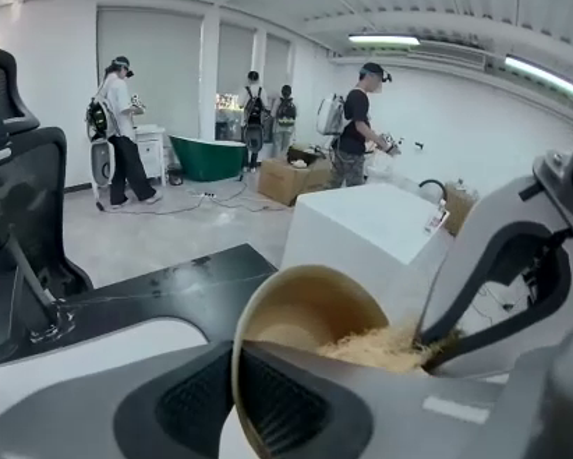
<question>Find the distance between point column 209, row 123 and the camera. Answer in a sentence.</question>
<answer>From where the picture was taken, point column 209, row 123 is about 314.9 cm away.</answer>
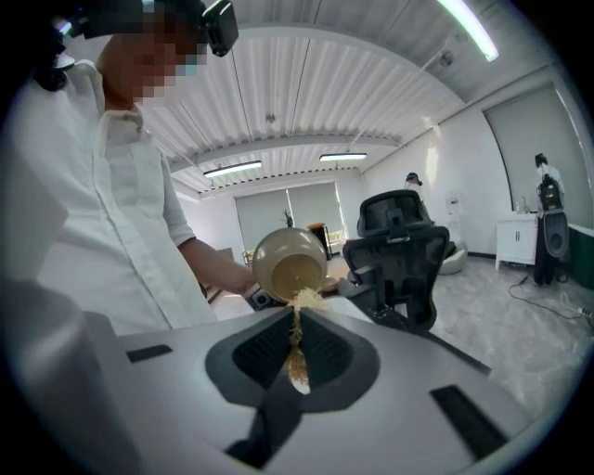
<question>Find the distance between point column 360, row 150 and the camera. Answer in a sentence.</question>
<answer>From where the picture was taken, point column 360, row 150 is about 305.8 cm away.</answer>
